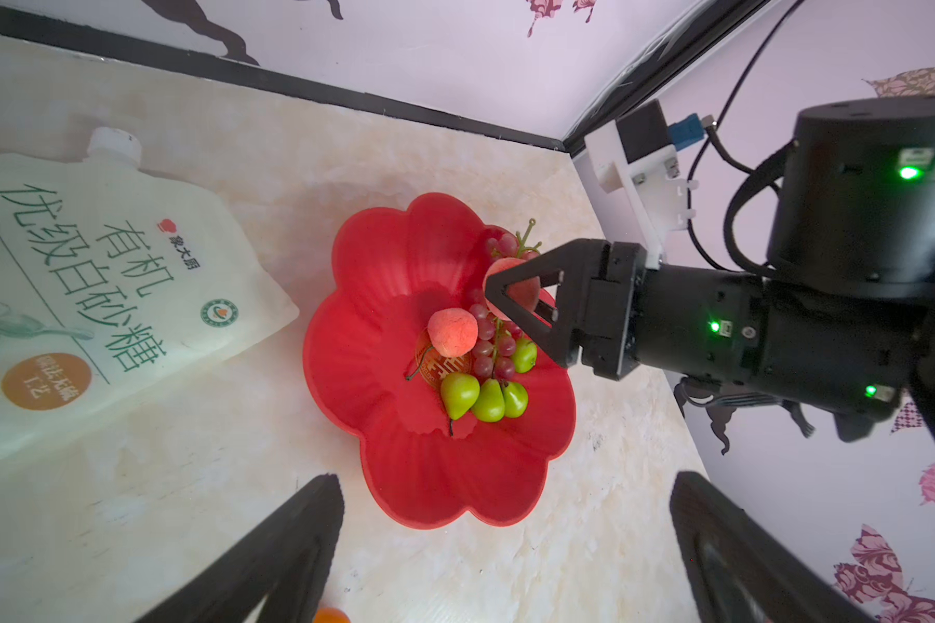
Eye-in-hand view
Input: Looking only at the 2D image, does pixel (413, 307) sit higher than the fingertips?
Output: yes
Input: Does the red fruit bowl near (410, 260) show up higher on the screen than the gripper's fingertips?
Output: yes
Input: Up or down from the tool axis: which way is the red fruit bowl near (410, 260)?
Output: down
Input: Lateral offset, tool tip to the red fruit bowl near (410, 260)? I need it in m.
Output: left: 0.079 m
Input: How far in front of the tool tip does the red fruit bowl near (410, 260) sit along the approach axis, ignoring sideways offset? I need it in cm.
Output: 23.0 cm
